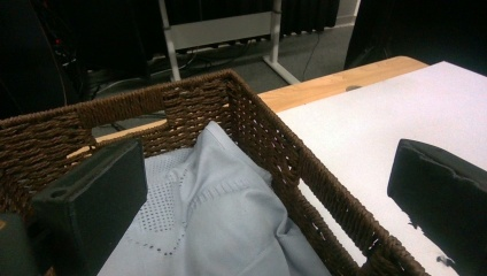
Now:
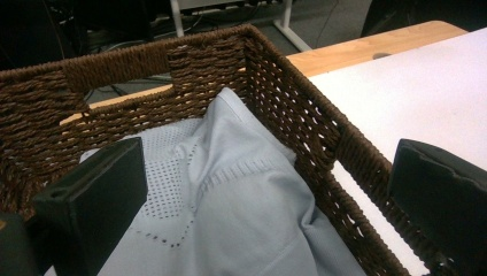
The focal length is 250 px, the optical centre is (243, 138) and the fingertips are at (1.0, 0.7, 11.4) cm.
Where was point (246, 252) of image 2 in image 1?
[227, 257]
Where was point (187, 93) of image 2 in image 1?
[179, 127]
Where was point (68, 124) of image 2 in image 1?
[77, 156]
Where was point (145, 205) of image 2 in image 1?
[143, 221]
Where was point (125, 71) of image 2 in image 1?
[127, 111]
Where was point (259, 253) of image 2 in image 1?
[238, 257]
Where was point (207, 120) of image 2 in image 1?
[196, 149]
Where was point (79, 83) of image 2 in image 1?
[89, 121]
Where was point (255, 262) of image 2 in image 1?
[235, 265]
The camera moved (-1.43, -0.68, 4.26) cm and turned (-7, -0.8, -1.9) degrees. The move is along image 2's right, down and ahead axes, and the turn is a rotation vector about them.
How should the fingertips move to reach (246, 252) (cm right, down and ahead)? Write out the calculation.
Match in image 1: (227, 257)
Lens distortion: small
With the camera's turn undone = (227, 257) rotated by (7, 0.8, 1.9) degrees = (228, 221)
Parallax in y = 221 - 252 = -31 px
Pixels from centre = 221 - 138 = 83 px
Depth = (focal length * move down - pixels from centre * move ahead) / parallax = (250 * (-0.68) - 83 * 4.26) / (-31) = (-170 - 353.58) / (-31) = -523.58 / (-31) = 16.9 cm
Right of the camera = (x - centre x) * depth / focal length = (246 - 243) * 16.9 / 250 = 0.2 cm
Down from the camera = (y - centre y) * depth / focal length = (252 - 138) * 16.9 / 250 = 7.7 cm
Offset = (right, down, depth) - fingertips = (0.2, 7.7, 16.9) - (1.0, 0.7, 11.4) = (-0.8, 7.0, 5.5) cm
Between the fingers? no
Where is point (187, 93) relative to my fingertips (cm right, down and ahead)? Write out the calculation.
Match in image 1: (179, 127)
Lens distortion: small
With the camera's turn undone = (179, 127) rotated by (7, 0.8, 1.9) degrees = (183, 94)
Parallax in x = 183 - 187 = -4 px, too small to triangulate
Depth by eye ~ 26.4 cm
Right of the camera = (x - centre x) * depth / focal length = (187 - 243) * 26.4 / 250 = -5.9 cm
Down from the camera = (y - centre y) * depth / focal length = (93 - 138) * 26.4 / 250 = -4.8 cm
Offset = (right, down, depth) - fingertips = (-5.9, -4.8, 26.4) - (1.0, 0.7, 11.4) = (-6.9, -5.5, 15.0) cm
Between the fingers? no
